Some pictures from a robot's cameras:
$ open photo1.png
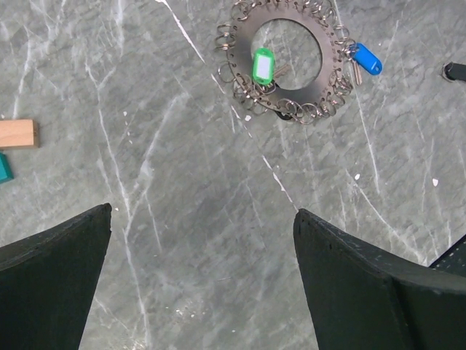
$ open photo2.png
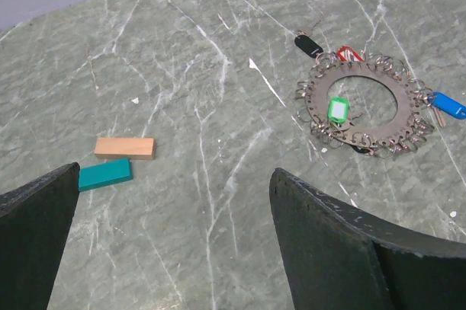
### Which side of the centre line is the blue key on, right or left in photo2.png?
right

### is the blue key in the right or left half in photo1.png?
right

